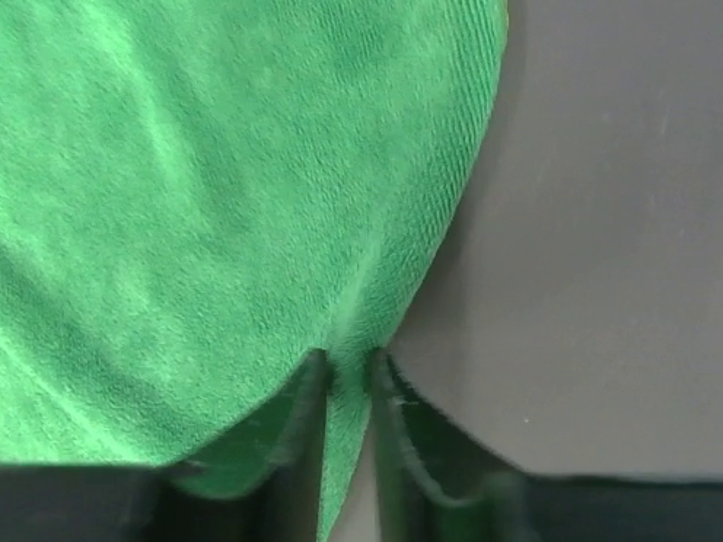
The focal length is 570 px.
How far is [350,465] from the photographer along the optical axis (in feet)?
0.532

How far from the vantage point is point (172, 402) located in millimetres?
173

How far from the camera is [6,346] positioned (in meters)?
0.179

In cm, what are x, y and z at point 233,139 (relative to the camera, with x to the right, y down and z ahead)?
(-3.4, -3.5, 15.1)

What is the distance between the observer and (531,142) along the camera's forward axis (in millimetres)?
137

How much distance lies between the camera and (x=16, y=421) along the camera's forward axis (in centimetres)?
18.6

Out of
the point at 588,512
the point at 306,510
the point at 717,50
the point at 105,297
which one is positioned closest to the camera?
the point at 588,512

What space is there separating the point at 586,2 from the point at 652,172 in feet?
0.136

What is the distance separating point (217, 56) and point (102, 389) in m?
0.105

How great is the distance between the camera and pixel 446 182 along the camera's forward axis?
0.141 meters

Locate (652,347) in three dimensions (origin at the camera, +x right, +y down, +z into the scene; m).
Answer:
(0.073, 0.019, 0.142)

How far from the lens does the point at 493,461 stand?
8.0 centimetres

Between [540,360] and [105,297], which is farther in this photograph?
[105,297]

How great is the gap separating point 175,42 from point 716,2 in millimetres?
128

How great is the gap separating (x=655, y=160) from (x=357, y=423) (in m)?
0.098

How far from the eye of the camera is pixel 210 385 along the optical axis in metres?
0.169

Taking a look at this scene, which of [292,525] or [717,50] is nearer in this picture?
[292,525]

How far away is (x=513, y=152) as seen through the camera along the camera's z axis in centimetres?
13.9

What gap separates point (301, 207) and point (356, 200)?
1.5 centimetres

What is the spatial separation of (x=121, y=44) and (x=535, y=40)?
107 mm

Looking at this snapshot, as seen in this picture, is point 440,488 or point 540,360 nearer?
point 440,488

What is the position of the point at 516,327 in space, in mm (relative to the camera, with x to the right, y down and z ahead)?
(40, 15, 148)

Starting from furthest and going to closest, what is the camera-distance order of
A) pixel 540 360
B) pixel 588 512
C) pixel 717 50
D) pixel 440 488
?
pixel 540 360 > pixel 717 50 > pixel 440 488 > pixel 588 512
